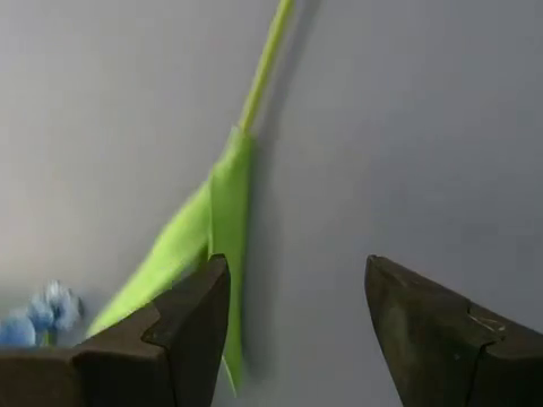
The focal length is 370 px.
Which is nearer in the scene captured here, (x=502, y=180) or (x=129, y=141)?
(x=502, y=180)

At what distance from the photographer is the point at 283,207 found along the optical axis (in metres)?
0.143

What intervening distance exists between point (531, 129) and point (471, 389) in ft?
0.303

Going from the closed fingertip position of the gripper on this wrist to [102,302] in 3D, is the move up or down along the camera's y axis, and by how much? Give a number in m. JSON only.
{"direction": "down", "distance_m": 0.027}

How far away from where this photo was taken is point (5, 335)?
17.3 centimetres

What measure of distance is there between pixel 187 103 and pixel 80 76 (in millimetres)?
62

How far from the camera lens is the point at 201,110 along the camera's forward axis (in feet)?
0.502

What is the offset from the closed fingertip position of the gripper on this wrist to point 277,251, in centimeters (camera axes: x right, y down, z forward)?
(-0.6, -0.1, 3.4)

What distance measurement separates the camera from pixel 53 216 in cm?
18.0

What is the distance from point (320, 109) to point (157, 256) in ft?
0.274

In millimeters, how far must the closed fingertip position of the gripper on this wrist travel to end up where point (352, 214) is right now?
37

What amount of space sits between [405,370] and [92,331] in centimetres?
13.4

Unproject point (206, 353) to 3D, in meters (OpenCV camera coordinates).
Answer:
(-0.014, 0.032, 0.078)

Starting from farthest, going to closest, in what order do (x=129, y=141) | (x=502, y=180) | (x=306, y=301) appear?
(x=129, y=141) > (x=306, y=301) > (x=502, y=180)

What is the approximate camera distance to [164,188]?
0.522 ft

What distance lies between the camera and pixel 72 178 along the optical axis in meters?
0.176

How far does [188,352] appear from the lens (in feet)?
0.216

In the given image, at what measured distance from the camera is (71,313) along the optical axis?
0.568 ft

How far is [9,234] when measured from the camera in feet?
0.624

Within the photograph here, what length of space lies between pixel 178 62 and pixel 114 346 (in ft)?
0.429

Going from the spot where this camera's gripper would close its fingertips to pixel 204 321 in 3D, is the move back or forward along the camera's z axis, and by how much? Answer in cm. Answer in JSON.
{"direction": "back", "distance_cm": 3.4}

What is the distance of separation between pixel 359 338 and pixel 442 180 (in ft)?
0.210

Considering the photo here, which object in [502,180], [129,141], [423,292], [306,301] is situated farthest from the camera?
[129,141]

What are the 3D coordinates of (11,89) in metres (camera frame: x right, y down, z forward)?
(-0.136, -0.060, 0.189)

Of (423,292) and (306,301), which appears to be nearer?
(423,292)

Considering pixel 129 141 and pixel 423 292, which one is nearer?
pixel 423 292

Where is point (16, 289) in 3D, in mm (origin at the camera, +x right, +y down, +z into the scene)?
(-135, 46, 190)
